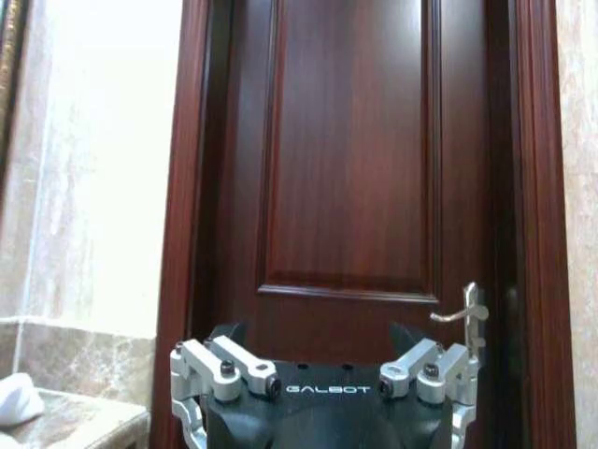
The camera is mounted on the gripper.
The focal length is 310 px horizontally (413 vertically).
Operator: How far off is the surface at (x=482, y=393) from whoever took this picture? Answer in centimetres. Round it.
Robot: 62 centimetres or so.
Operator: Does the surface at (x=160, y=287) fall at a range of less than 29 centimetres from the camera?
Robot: No
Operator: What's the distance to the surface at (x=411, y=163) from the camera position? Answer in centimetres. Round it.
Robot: The depth is 72 centimetres.
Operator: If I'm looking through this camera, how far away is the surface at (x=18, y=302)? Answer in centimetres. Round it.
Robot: 71 centimetres.
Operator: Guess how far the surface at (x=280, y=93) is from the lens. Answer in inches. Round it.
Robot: Estimated at 31 inches.
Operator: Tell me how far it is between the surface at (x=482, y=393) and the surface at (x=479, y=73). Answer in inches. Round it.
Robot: 21 inches or so.
